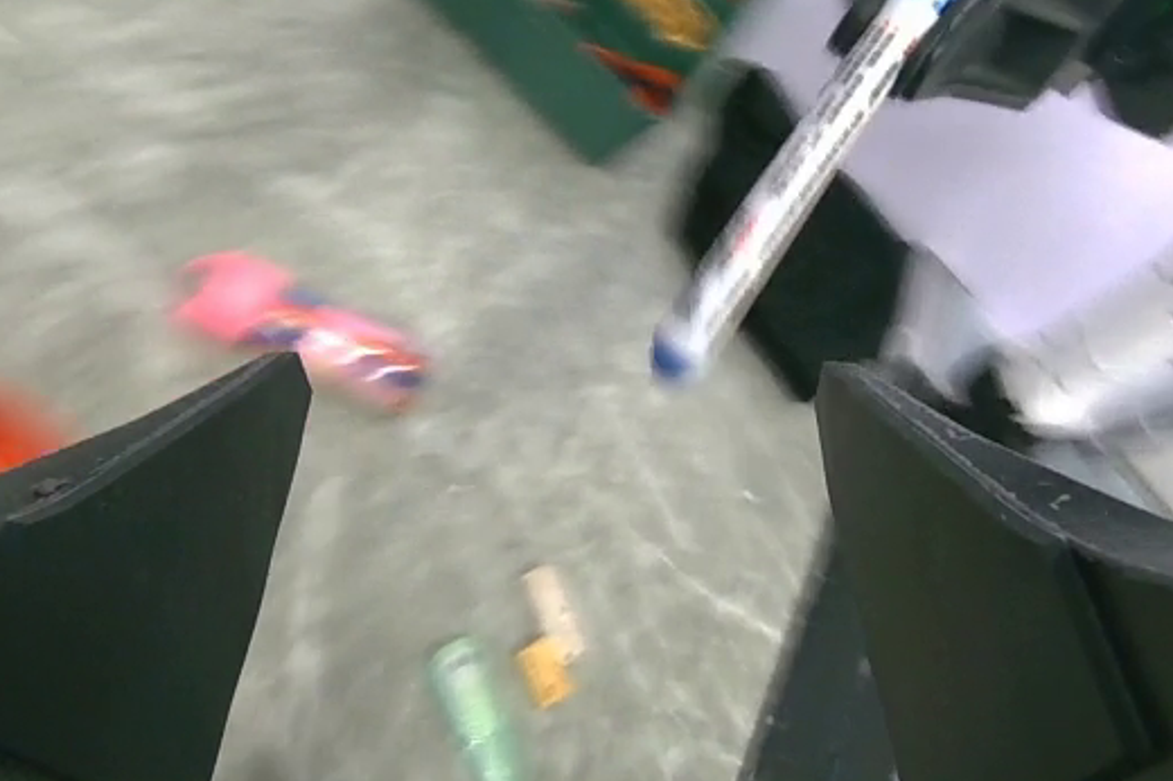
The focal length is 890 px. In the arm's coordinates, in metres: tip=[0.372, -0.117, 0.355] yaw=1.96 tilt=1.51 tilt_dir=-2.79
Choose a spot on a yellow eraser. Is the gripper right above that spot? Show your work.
Yellow eraser: pixel (542, 664)
Where the gripper would land: (140, 684)
Gap right in the image ≈ 0.198 m
Gap up in the image ≈ 0.034 m
Image right, in the arm's axes = (cos(yaw), sin(yaw)) = (cos(1.96), sin(1.96)) = (-0.379, 0.925)
Image up, in the arm's axes = (-sin(yaw), cos(yaw)) = (-0.925, -0.379)
Move = gap right × image right + gap up × image up = 0.198 × (-0.379, 0.925) + 0.034 × (-0.925, -0.379) = (-0.106, 0.170) m
Target = tip + move = (0.372, -0.117) + (-0.106, 0.170) = (0.266, 0.053) m
Length of the move = √((-0.106)² + 0.170²) = 0.200 m
Lined up (within 0.02 m)? 0.200 ≥ 0.02, so no
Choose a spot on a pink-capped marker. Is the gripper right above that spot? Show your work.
Pink-capped marker: pixel (247, 301)
Where the gripper would land: (140, 684)
Gap right in the image ≈ -0.010 m (measured in the arm's xy plane; from this camera angle, the point appears right of the landing spot)
Gap up in the image ≈ 0.171 m
Image right, in the arm's axes = (cos(yaw), sin(yaw)) = (cos(1.96), sin(1.96)) = (-0.379, 0.925)
Image up, in the arm's axes = (-sin(yaw), cos(yaw)) = (-0.925, -0.379)
Move = gap right × image right + gap up × image up = -0.010 × (-0.379, 0.925) + 0.171 × (-0.925, -0.379) = (-0.154, -0.074) m
Target = tip + move = (0.372, -0.117) + (-0.154, -0.074) = (0.218, -0.191) m
Length of the move = √((-0.154)² + (-0.074)²) = 0.171 m
Lined up (within 0.02 m)? 0.171 ≥ 0.02, so no
